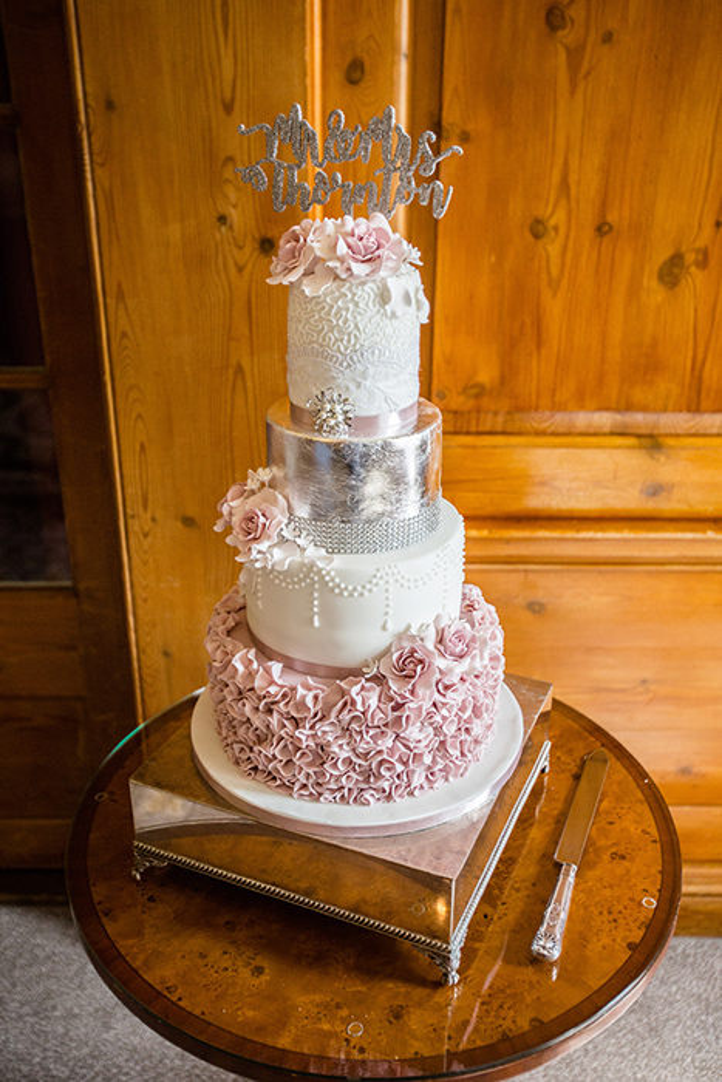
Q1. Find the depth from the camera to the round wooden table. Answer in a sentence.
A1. That's 142 cm.

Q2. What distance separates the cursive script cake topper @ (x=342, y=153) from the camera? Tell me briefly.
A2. 138 cm, roughly.

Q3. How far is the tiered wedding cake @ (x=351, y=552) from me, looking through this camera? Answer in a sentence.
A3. The depth is 143 cm.

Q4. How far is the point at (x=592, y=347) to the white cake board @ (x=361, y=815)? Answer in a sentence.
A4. It's about 82 cm.

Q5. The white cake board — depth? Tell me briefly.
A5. 143 cm from the camera.

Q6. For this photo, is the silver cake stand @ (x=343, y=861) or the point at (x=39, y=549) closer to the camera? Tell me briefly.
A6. the silver cake stand @ (x=343, y=861)

